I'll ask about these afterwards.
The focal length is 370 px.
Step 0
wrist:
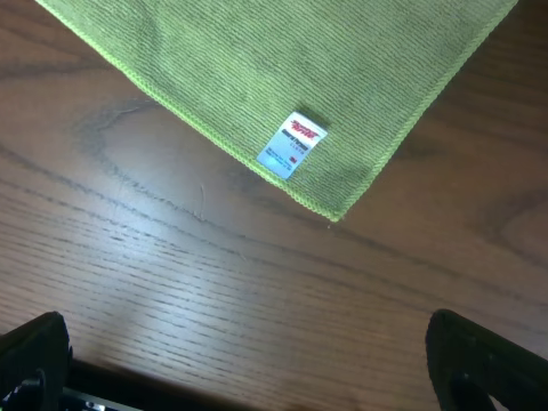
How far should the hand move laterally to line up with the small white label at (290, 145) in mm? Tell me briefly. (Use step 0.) About 26 mm right.
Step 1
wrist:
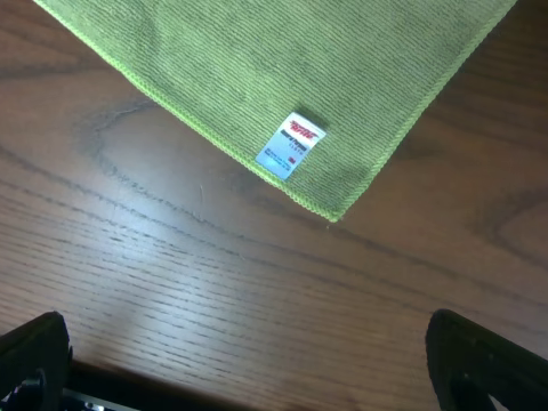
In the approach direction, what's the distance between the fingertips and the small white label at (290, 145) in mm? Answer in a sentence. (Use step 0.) I'd say 129 mm.
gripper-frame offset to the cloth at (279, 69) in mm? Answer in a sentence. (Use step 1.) I'd say 19 mm right, 55 mm up and 139 mm forward.
